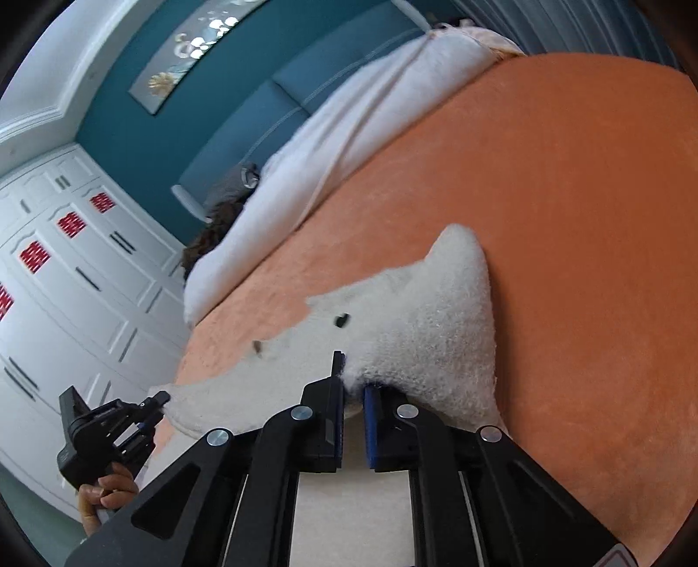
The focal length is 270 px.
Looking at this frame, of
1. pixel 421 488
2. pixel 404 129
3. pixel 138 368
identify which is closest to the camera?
pixel 421 488

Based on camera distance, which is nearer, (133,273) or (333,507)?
(333,507)

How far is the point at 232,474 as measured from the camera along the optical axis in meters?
0.059

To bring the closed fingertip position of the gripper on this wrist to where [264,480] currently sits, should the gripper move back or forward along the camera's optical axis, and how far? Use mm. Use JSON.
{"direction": "back", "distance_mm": 78}

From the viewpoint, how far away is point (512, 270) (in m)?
0.189

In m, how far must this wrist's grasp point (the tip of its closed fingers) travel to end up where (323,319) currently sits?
0.197

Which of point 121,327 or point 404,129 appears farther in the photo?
point 121,327

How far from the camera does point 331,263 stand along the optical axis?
1.391ft

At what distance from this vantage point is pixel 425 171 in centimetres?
41.2

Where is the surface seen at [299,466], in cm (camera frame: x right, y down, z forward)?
(-1.5, 5.0, 6.6)

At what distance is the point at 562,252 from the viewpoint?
162 millimetres

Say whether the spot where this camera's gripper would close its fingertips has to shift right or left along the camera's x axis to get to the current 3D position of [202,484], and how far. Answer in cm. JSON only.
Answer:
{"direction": "left", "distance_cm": 3.7}

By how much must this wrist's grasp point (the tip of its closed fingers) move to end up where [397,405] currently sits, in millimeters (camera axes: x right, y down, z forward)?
(15, 2, -42)

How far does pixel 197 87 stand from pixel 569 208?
2.070 m

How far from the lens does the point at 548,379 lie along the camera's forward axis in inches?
4.90

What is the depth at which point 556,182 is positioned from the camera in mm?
200

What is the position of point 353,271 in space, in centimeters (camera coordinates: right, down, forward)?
(0.2, -2.9, 36.1)

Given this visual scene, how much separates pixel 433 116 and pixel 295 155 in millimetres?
434

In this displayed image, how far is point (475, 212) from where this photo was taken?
26.3 cm

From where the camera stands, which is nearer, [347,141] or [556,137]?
[556,137]

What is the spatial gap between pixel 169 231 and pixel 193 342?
1575 mm

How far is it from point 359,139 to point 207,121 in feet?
4.422

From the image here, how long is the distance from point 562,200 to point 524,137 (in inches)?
6.82

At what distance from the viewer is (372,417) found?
80 millimetres

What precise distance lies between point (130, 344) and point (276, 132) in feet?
4.909

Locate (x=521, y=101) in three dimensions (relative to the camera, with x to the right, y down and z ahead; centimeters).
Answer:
(32.8, -37.0, 34.7)

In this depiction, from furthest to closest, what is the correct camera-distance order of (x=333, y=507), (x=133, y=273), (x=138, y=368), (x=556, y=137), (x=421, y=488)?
1. (x=133, y=273)
2. (x=138, y=368)
3. (x=556, y=137)
4. (x=333, y=507)
5. (x=421, y=488)
